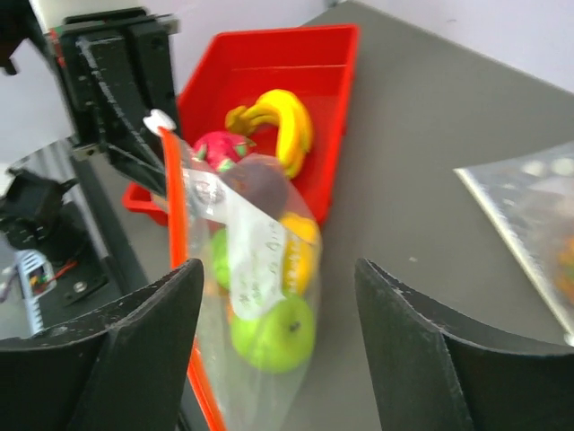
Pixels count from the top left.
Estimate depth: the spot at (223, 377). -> Approx. 9.7 inches
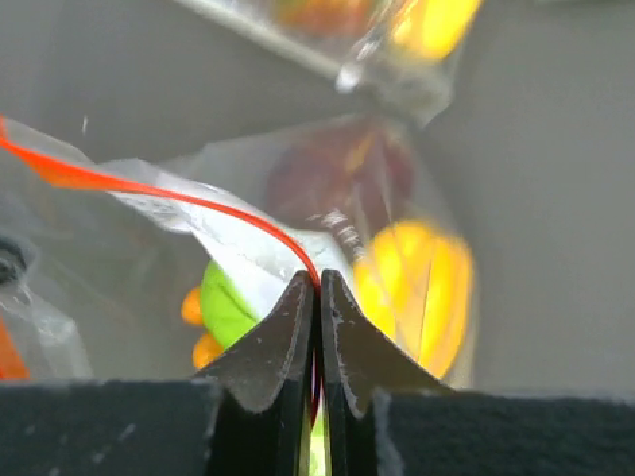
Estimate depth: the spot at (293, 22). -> Approx. 12.4 inches
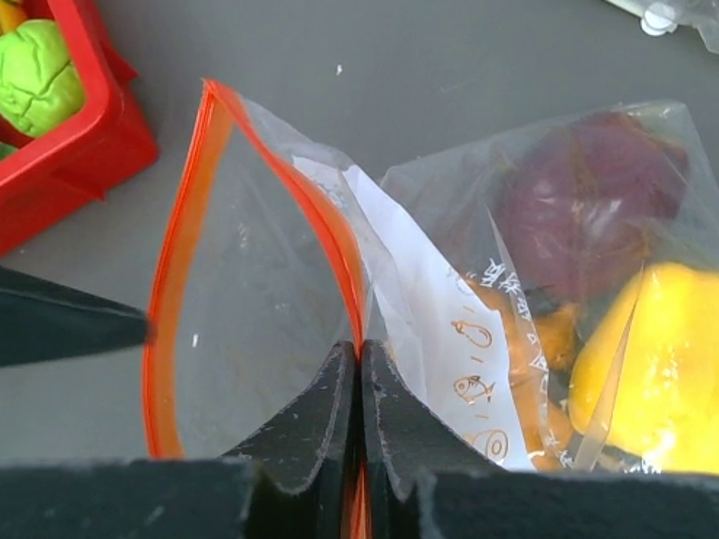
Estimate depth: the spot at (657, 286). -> Approx. 9.2 inches
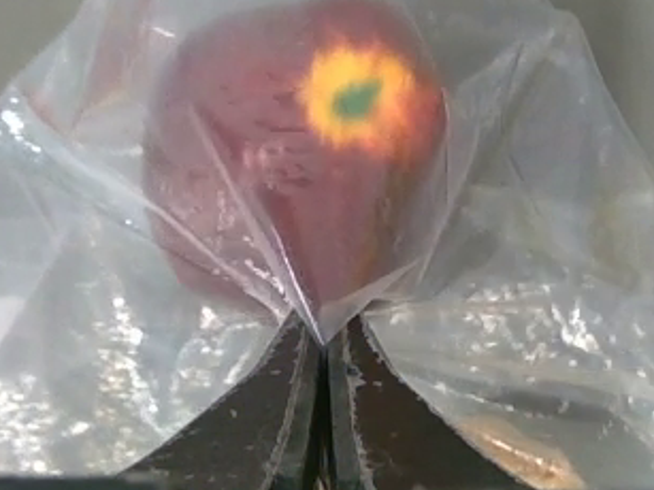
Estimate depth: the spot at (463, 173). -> Approx. 7.8 inches
